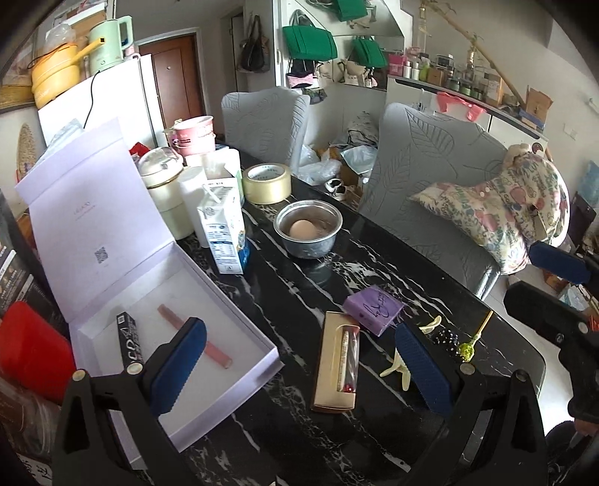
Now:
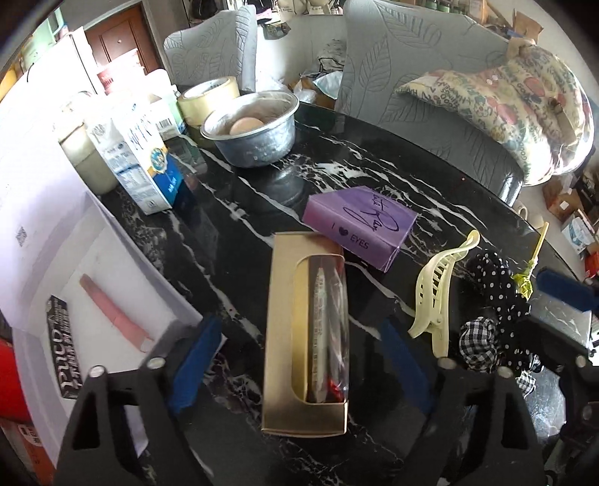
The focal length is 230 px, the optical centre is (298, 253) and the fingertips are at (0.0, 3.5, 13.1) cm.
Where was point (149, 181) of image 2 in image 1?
[234, 254]
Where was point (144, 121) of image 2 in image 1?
[237, 210]
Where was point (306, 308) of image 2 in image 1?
[339, 350]
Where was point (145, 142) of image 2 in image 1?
[236, 226]
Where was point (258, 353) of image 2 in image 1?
[302, 374]
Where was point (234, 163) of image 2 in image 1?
[291, 253]
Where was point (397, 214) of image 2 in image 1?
[390, 306]
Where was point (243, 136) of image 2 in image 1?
[305, 242]
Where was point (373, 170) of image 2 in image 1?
[382, 271]
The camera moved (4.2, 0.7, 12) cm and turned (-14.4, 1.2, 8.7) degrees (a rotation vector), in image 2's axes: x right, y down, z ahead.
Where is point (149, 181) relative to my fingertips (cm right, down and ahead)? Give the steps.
In image 1: (234, 254)
Lens distortion: too large to triangulate
Estimated depth ~ 17.4 cm
Right of the camera ~ -13.9 cm
Down from the camera ~ -6.6 cm
Offset = (right, down, depth) - fingertips = (-13.9, -6.6, 17.4) - (0.0, 3.5, 13.1) = (-13.9, -10.1, 4.3) cm
Would closing now pinch that exact spot? no
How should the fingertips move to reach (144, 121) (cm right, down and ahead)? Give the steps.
In image 1: (237, 210)
Lens distortion: too large to triangulate
Estimated depth ~ 15.0 cm
Right of the camera ~ -14.1 cm
Down from the camera ~ -12.1 cm
Offset = (right, down, depth) - fingertips = (-14.1, -12.1, 15.0) - (0.0, 3.5, 13.1) = (-14.1, -15.6, 1.9) cm
Would closing now pinch that exact spot? no
